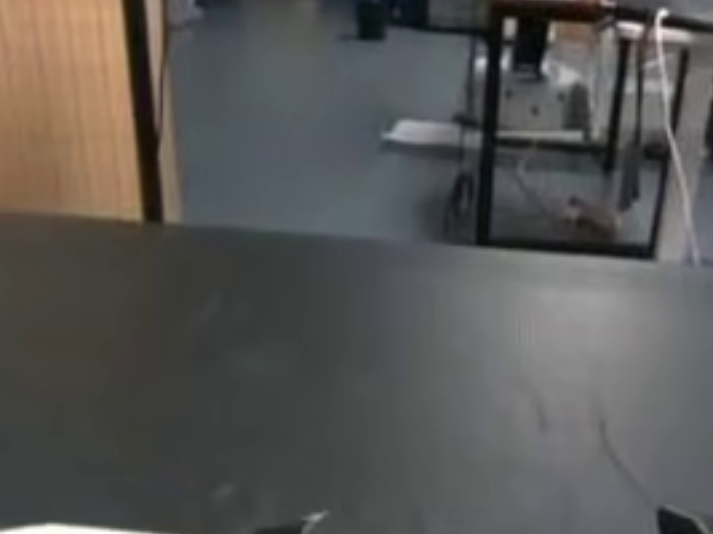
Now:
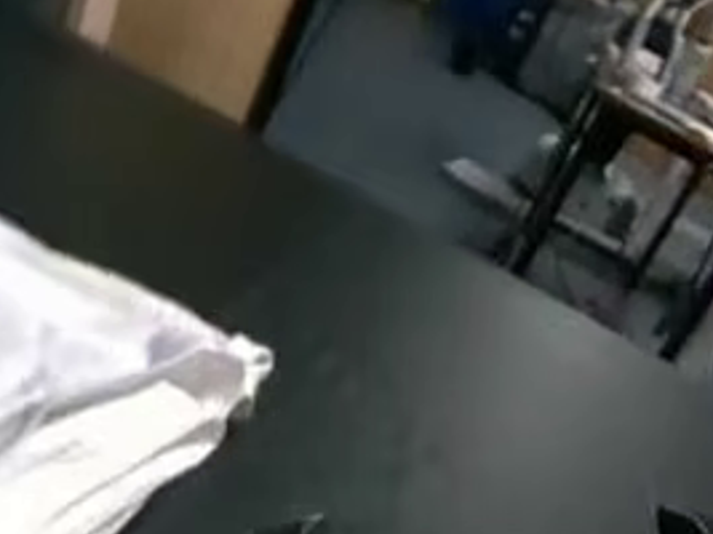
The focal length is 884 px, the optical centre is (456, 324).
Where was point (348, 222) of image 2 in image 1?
[148, 264]
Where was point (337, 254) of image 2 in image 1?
[132, 306]
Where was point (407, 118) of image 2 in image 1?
[335, 106]
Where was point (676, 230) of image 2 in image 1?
[630, 94]
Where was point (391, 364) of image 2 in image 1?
[196, 404]
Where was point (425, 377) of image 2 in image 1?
[241, 401]
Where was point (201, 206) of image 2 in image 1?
out of view
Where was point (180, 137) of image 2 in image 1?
out of view
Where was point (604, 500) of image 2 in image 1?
[473, 449]
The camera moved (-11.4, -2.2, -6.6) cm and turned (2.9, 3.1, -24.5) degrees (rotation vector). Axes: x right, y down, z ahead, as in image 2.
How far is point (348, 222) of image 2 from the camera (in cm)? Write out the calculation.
Same point in image 1: (148, 264)
Lens distortion: small
With the camera's turn undone = (148, 264) rotated by (-2.9, -3.1, 24.5) degrees = (141, 173)
Disparity in x = 141 - 348 = -207 px
Pixels from centre = 141 - 456 = -315 px
Depth = (focal length × move right - pixels from centre × move ahead) / disparity = (884 × (-11.4) - (-315) × (-6.6)) / (-207) = (-10077.6 - 2079) / (-207) = -12156.6 / (-207) = 58.7 cm
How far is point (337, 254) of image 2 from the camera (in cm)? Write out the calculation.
Same point in image 1: (132, 306)
Lens distortion: small
With the camera's turn undone = (132, 306) rotated by (-2.9, -3.1, 24.5) degrees = (107, 204)
Disparity in x = 107 - 337 = -230 px
Pixels from centre = 107 - 456 = -349 px
Depth = (focal length × move right - pixels from centre × move ahead) / disparity = (884 × (-11.4) - (-349) × (-6.6)) / (-230) = (-10077.6 - 2303.4) / (-230) = -12381 / (-230) = 53.8 cm
